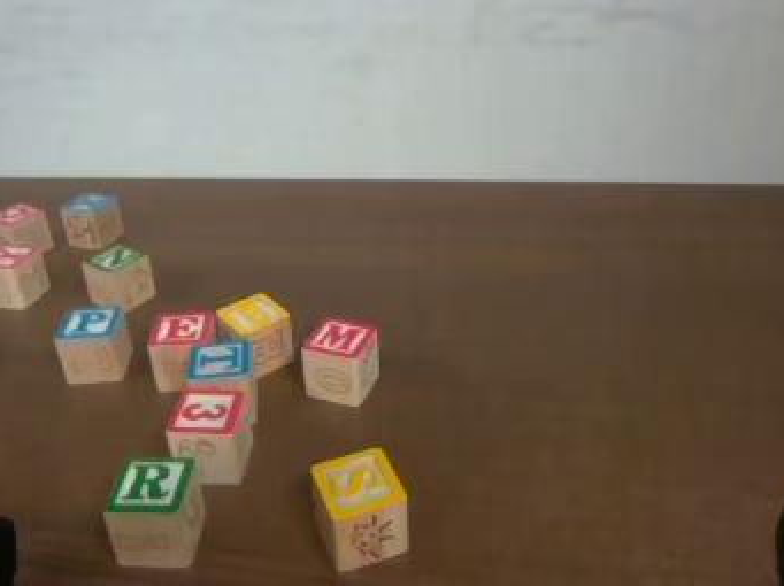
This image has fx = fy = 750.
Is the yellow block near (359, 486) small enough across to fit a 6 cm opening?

yes

